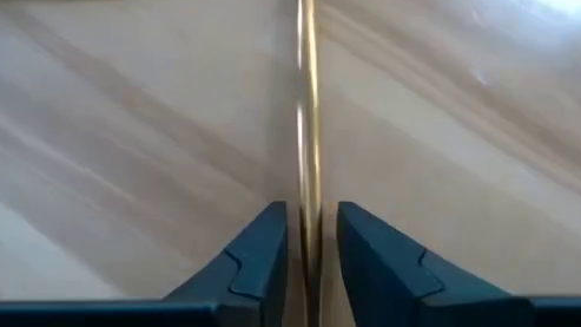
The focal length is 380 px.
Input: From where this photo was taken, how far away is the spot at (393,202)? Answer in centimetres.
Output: approx. 11.9 cm
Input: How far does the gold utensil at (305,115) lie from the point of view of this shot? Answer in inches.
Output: approx. 5.0 in
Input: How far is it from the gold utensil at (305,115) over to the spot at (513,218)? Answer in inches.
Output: approx. 2.8 in
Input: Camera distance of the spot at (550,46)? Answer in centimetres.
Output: approx. 13.7 cm
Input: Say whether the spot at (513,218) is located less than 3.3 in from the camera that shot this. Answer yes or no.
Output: no
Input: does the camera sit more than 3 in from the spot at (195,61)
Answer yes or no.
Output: yes
